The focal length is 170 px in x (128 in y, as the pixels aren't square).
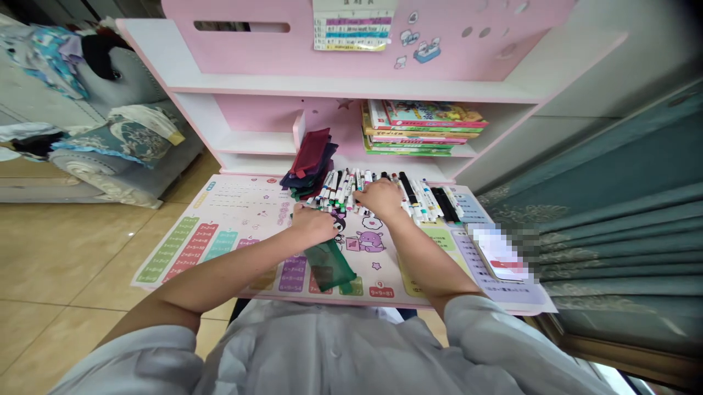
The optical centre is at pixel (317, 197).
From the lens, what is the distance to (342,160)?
2.076 ft

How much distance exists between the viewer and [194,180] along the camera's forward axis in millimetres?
1187

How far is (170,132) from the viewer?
0.951 meters

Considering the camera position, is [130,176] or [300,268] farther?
[130,176]

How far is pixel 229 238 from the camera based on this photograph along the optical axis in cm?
39.9

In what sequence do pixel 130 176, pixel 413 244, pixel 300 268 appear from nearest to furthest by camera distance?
1. pixel 413 244
2. pixel 300 268
3. pixel 130 176

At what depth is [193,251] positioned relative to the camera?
37.1cm

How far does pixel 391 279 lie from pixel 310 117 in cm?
60.8

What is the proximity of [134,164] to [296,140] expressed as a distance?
91.5 cm

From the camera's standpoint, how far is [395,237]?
0.312 metres

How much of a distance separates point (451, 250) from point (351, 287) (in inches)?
10.39

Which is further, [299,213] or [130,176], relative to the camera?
[130,176]

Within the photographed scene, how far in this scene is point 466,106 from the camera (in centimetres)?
41.3

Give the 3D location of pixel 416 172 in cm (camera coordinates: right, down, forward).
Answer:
(33.2, -11.2, 57.0)

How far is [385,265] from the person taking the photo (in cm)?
36.7

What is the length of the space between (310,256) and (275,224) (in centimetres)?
13.6

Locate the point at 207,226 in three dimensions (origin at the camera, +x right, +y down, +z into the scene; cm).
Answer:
(-26.7, 9.6, 41.5)

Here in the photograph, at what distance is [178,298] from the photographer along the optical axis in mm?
212

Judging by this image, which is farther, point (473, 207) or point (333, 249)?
point (473, 207)

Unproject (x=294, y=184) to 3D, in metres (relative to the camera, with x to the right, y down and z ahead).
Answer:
(-0.059, -0.042, 0.435)

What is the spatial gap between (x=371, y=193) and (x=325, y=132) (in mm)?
294

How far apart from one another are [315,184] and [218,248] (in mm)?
302

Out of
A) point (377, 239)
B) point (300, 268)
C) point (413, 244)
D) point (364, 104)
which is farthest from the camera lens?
point (364, 104)
